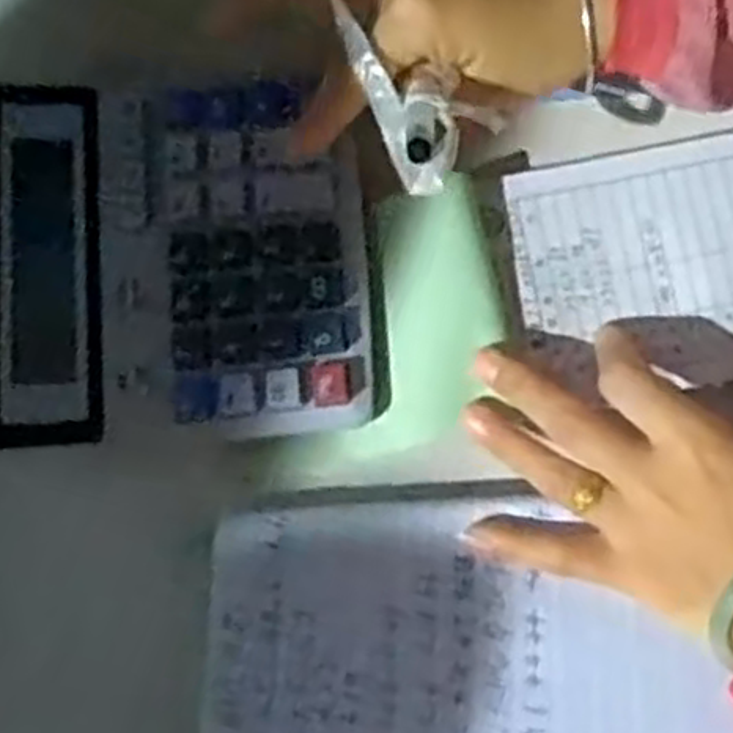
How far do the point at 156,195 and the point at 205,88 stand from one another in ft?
0.168

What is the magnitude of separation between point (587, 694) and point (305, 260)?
0.206m

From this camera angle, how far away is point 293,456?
45.5 centimetres

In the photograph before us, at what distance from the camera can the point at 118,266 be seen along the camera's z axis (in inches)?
17.70

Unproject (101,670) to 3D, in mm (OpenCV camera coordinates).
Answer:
(-103, 121, 446)

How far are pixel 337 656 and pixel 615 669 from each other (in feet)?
0.353

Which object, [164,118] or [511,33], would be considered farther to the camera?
[164,118]

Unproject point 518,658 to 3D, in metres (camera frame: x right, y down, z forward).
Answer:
(0.059, 0.113, 0.408)

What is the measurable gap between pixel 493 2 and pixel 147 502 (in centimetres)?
24.5

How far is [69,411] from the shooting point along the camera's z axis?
17.20 inches

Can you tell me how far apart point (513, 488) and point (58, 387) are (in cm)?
18.4

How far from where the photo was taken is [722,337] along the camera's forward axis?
1.392ft

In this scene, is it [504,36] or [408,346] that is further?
[408,346]

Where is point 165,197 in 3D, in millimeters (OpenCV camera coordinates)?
(-81, -70, 453)

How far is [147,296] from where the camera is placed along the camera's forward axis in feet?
1.463

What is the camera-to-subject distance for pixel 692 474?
37.7cm

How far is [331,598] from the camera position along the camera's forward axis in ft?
1.387

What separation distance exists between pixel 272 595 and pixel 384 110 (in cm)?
19.1

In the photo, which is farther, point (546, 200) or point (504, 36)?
point (546, 200)

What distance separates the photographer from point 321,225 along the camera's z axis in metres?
0.445

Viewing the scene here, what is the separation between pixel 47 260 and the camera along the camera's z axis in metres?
0.451
